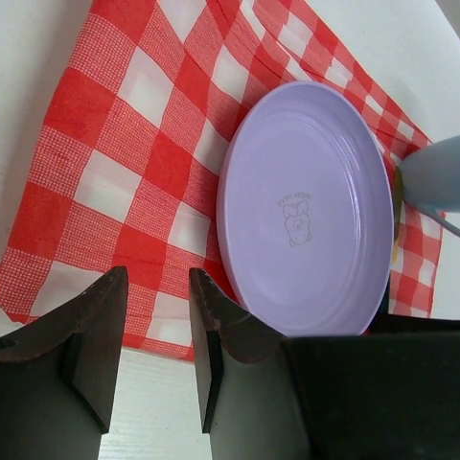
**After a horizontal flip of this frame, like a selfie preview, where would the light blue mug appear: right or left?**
left

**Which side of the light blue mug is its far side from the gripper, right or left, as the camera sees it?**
right

